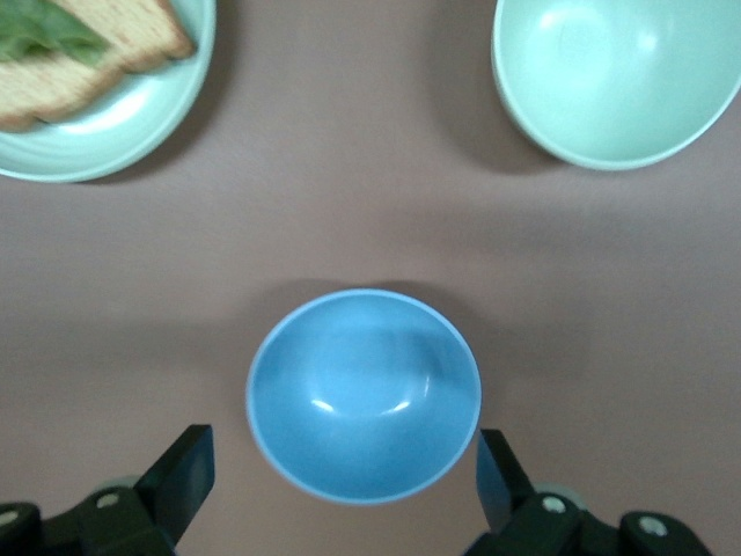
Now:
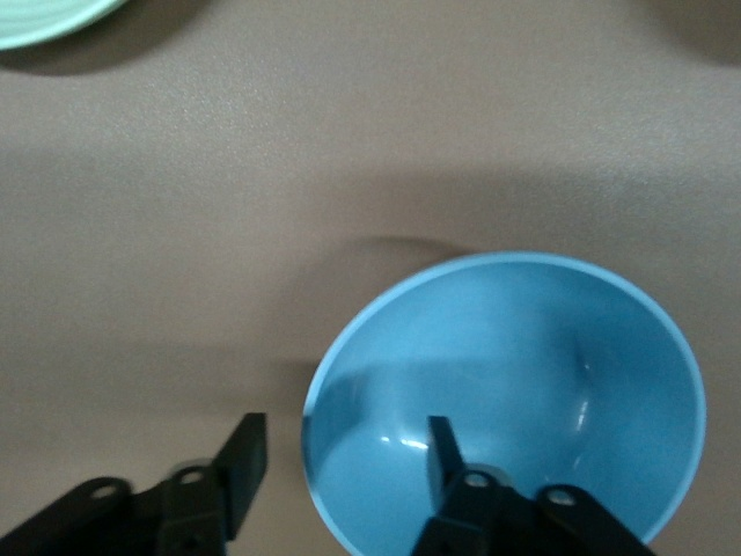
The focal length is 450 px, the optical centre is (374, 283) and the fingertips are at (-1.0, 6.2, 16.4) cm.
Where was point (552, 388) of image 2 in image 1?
[411, 373]
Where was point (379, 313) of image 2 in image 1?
[299, 318]
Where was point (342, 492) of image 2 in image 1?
[270, 426]
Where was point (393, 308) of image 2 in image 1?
[308, 315]
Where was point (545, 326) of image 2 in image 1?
[403, 334]
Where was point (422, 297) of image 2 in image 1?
[327, 310]
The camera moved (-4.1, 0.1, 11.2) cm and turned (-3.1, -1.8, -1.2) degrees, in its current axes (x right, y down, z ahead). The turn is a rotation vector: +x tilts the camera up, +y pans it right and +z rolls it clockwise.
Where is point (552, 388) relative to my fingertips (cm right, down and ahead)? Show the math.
Match in image 1: (411, 373)
Lens distortion: small
With the camera's turn undone = (411, 373) rotated by (3.1, 1.8, 1.2) degrees = (423, 349)
Disparity in x = 423 - 552 = -129 px
Pixels from centre = 423 - 374 = 49 px
Depth = (focal length * move right - pixels from centre * move ahead) / disparity = (450 * (-4.1) - 49 * 11.2) / (-129) = (-1845 - 548.8) / (-129) = -2393.8 / (-129) = 18.6 cm
Right of the camera = (x - centre x) * depth / focal length = (552 - 374) * 18.6 / 450 = 7.4 cm
Down from the camera = (y - centre y) * depth / focal length = (388 - 283) * 18.6 / 450 = 4.3 cm
Offset = (right, down, depth) - fingertips = (7.4, 4.3, 18.6) - (-1.0, 6.2, 16.4) = (8.4, -1.9, 2.2) cm
Between the fingers? no
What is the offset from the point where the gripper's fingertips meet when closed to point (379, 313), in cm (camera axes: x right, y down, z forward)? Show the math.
Match in image 1: (299, 318)
Lens distortion: small
With the camera's turn undone = (299, 318) rotated by (3.1, 1.8, 1.2) degrees = (313, 292)
Disparity in x = 313 - 379 = -66 px
Pixels from centre = 313 - 374 = -61 px
Depth = (focal length * move right - pixels from centre * move ahead) / disparity = (450 * (-4.1) - (-61) * 11.2) / (-66) = (-1845 - (-683.2)) / (-66) = -1161.8 / (-66) = 17.6 cm
Right of the camera = (x - centre x) * depth / focal length = (379 - 374) * 17.6 / 450 = 0.2 cm
Down from the camera = (y - centre y) * depth / focal length = (313 - 283) * 17.6 / 450 = 1.2 cm
Offset = (right, down, depth) - fingertips = (0.2, 1.2, 17.6) - (-1.0, 6.2, 16.4) = (1.2, -5.0, 1.2) cm
Between the fingers? no
